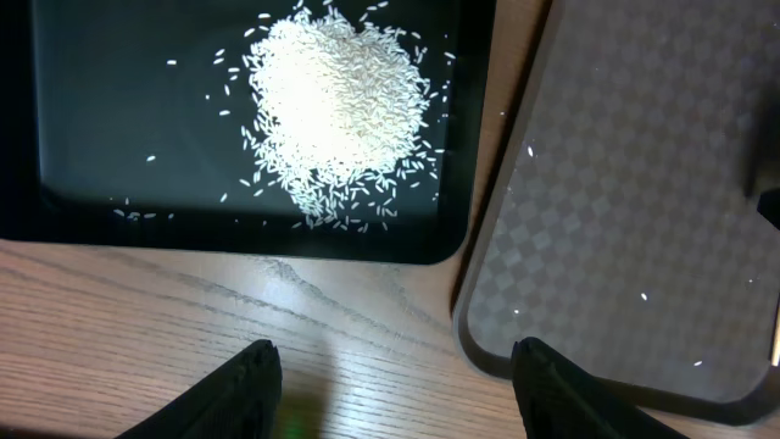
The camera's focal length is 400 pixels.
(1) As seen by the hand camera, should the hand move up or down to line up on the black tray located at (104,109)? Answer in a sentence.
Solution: Shift up.
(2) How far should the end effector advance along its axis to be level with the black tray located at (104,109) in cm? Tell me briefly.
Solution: Close to 17.1 centimetres.
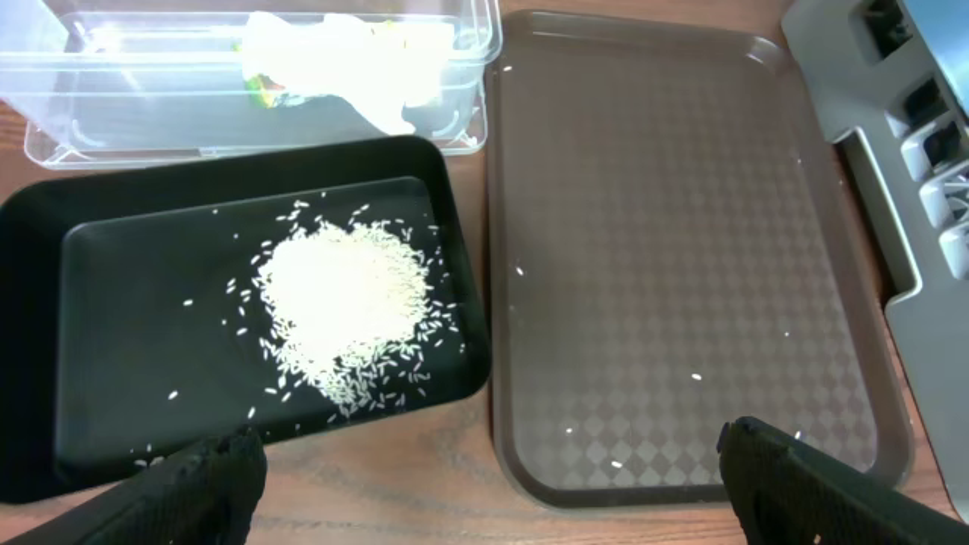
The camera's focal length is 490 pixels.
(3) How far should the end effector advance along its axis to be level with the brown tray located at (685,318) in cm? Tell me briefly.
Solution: Close to 24.4 centimetres.
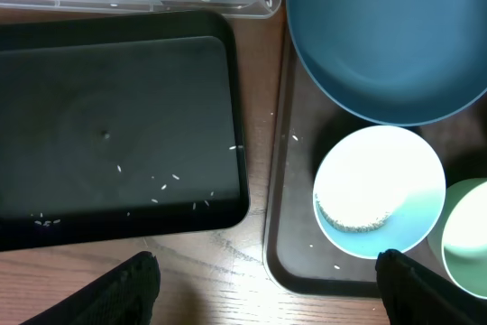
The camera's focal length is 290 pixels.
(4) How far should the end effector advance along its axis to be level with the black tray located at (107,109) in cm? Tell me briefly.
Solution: Close to 20.4 centimetres.
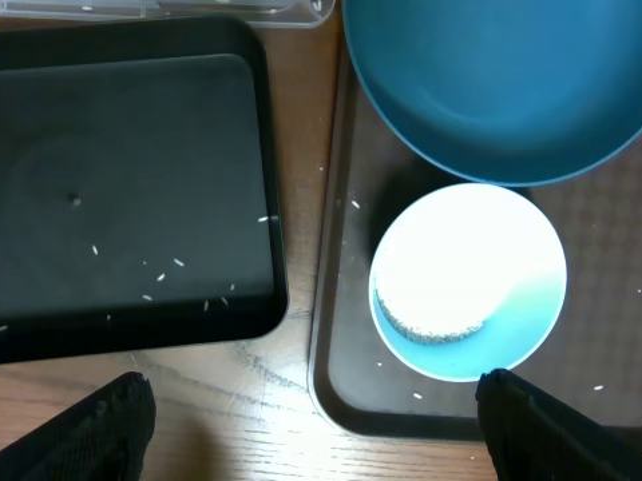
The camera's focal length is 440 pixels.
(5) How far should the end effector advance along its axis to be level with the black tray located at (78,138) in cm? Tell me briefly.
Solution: Close to 20.8 centimetres.
